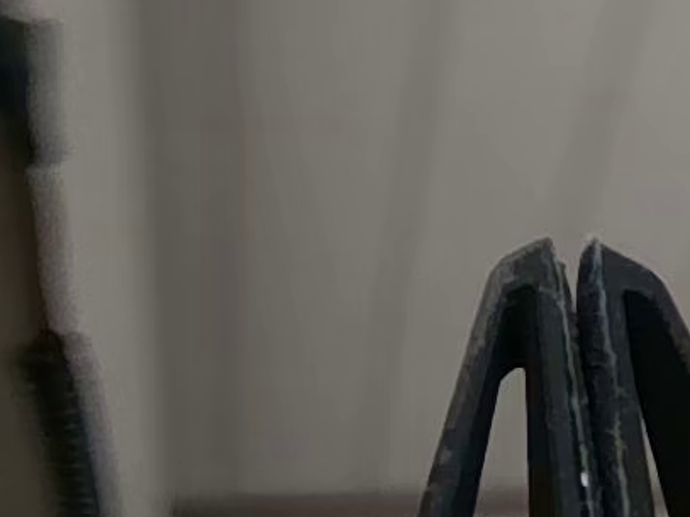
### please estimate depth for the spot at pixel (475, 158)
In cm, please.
71.9 centimeters, roughly.

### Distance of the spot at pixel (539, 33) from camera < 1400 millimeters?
yes

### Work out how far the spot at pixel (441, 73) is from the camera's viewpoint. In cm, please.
67.9 centimeters, roughly.

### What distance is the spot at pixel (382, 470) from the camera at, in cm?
Its depth is about 92.9 centimeters.

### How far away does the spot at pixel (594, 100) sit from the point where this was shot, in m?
Approximately 0.695 meters.

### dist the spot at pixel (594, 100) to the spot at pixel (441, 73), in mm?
It comes to 102 millimeters.

